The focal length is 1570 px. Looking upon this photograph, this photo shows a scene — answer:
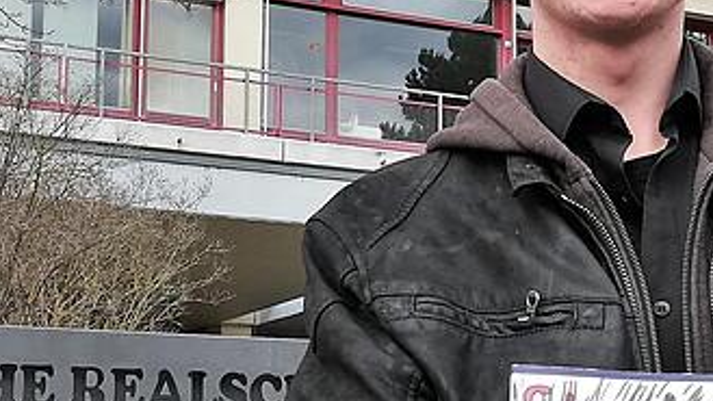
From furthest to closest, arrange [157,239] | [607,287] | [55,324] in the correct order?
1. [157,239]
2. [55,324]
3. [607,287]

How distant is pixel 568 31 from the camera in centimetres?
165

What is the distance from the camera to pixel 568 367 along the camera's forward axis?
4.56 ft

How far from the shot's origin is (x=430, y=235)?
1584 millimetres

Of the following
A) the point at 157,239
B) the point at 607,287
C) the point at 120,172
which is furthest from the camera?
the point at 120,172

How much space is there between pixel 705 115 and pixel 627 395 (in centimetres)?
40

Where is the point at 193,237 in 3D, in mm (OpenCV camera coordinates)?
(-1133, 257, 11134)

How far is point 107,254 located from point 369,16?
1108 centimetres

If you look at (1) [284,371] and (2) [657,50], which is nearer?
(2) [657,50]

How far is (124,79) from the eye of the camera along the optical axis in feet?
55.5

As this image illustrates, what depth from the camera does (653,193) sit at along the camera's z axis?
5.16ft

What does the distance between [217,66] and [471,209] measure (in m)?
15.2

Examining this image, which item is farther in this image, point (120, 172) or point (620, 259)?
point (120, 172)

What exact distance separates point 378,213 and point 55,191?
23.5 ft

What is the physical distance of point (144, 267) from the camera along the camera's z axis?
8699 mm

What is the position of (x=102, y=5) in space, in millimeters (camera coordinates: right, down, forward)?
(-2754, -2129, 17369)

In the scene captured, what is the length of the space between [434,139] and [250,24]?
16.4 m

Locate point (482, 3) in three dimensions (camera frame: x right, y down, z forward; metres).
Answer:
(1.57, -2.47, 19.55)

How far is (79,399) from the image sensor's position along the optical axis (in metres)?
5.29

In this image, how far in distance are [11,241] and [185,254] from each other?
4630 millimetres

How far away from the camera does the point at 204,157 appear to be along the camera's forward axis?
15.6 metres

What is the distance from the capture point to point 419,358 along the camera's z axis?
1.50 meters

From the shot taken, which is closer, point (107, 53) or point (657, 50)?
point (657, 50)
